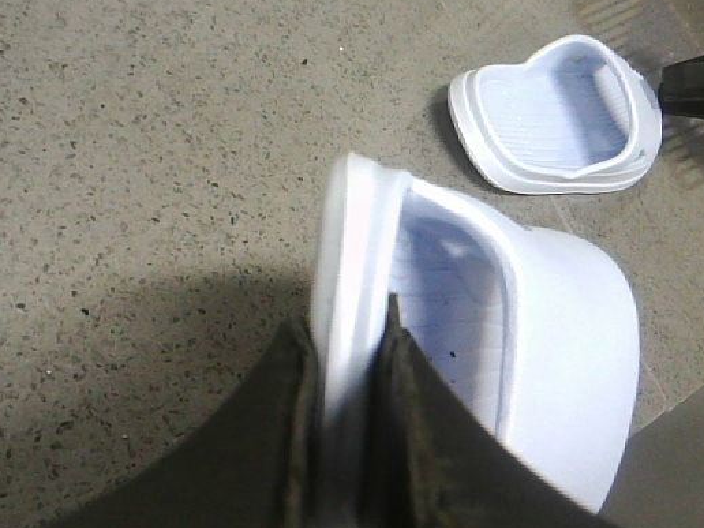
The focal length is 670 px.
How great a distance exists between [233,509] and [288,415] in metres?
0.02

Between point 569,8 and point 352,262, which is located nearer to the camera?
point 352,262

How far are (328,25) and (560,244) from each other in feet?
0.79

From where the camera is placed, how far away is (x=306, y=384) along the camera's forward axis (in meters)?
0.10

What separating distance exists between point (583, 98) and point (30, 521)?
16.61 inches

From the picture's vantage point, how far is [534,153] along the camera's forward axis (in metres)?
0.40

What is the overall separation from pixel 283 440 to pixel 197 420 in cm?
16.0

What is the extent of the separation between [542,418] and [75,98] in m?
0.21

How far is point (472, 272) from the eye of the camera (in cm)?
18.1

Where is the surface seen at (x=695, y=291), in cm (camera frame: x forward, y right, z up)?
(48.1, 24.3, -1.9)

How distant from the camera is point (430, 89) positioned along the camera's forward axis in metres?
0.41

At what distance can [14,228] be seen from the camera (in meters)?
0.22

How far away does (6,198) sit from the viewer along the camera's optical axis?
227 mm

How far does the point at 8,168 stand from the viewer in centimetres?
23.2

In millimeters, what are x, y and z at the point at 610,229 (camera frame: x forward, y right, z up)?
(454, 175, 23)

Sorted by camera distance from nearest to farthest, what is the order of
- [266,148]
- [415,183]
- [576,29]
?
[415,183]
[266,148]
[576,29]

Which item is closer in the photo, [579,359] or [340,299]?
[340,299]

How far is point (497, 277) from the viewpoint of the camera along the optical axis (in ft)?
0.58

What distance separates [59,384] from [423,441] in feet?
0.54

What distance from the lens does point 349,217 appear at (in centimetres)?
12.6

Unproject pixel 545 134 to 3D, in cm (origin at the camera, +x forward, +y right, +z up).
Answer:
(42.1, 12.2, 8.2)

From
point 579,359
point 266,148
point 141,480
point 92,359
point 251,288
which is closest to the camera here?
point 141,480

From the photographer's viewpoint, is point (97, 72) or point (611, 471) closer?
point (611, 471)
